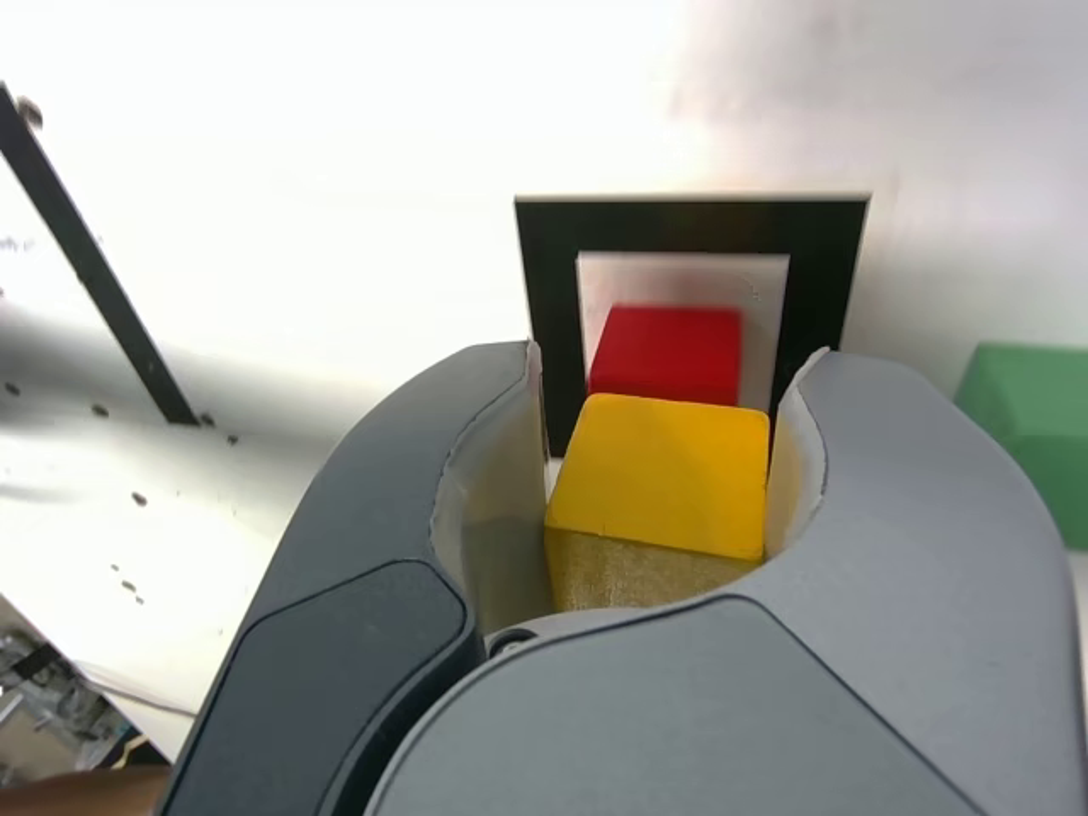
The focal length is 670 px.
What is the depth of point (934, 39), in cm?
14.6
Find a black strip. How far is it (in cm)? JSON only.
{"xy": [31, 169], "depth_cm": 23.7}
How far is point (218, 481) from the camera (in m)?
0.333
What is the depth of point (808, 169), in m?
0.169
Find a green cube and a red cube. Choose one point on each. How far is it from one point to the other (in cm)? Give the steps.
Green cube: at (1025, 391), depth ≈ 16.9 cm
Red cube: at (663, 352), depth ≈ 18.5 cm
Difference across the image ≈ 9.1 cm
Depth difference = 18.5 − 16.9 = 1.6 cm
Straight-line distance = √(difference across the image² + depth difference²) = √(9.1² + 1.6²) = 9.2 cm
